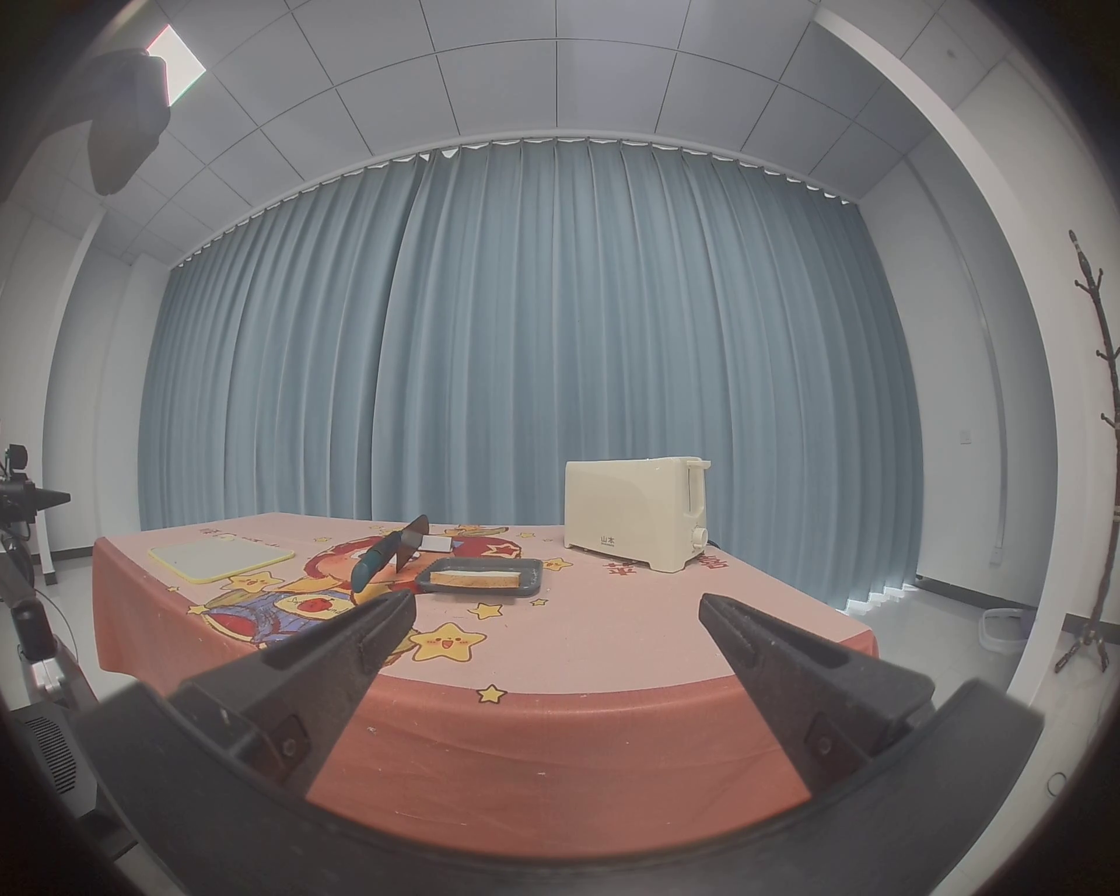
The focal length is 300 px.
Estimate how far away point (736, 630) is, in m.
0.073
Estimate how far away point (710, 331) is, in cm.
128.7
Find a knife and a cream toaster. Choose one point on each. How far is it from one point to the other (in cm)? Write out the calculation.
Knife: at (378, 554), depth ≈ 30.1 cm
Cream toaster: at (636, 513), depth ≈ 45.1 cm
Offset across the image ≈ 32.2 cm
Depth offset = 45.1 - 30.1 = 15.0 cm
Distance = √(offset across the image² + depth offset²) = √(32.2² + 15.0²) = 35.5 cm
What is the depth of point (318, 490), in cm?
121.4
